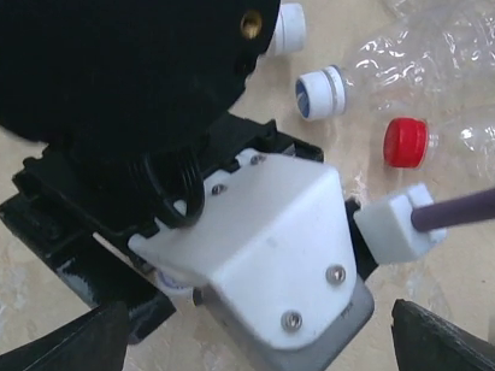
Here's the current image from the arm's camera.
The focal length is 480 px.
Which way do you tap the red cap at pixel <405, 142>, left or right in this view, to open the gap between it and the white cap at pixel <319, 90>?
Right.

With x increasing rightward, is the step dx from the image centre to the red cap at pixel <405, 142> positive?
Yes.

